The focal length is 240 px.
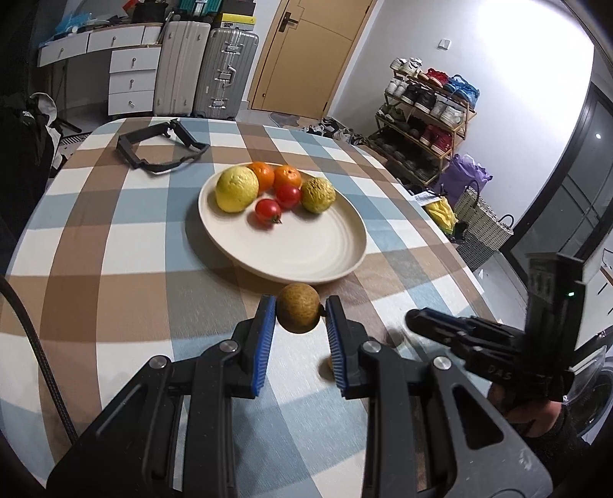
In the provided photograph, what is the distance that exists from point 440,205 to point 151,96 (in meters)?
1.777

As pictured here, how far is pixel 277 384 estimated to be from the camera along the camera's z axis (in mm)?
150

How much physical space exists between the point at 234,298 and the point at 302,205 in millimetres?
165

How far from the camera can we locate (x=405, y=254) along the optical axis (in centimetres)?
32.5

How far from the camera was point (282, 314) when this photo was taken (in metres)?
0.118

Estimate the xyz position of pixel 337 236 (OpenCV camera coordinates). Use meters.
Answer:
(0.046, -0.005, 0.291)

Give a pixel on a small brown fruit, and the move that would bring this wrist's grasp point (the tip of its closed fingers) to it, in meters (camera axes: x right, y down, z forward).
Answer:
(298,313), offset (-0.001, 0.002, -0.015)

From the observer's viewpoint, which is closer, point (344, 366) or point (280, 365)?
point (344, 366)

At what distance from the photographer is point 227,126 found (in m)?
0.448

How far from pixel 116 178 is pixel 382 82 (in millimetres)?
2317

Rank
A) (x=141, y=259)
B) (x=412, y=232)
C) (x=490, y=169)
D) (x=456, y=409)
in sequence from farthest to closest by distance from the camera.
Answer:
(x=490, y=169) → (x=412, y=232) → (x=141, y=259) → (x=456, y=409)

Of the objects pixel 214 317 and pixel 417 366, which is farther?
pixel 214 317

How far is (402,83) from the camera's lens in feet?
4.296

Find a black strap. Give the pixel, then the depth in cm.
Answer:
(161, 148), 31.4 cm

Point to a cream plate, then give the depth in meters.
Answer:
(307, 253), 0.255 meters

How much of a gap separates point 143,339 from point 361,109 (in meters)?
2.478

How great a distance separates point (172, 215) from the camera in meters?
0.230

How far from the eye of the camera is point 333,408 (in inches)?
5.80

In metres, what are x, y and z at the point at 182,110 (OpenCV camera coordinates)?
(-0.821, -0.897, 1.309)

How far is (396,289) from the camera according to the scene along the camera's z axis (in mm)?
265

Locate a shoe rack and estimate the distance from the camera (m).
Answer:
[425,115], 1.280 m
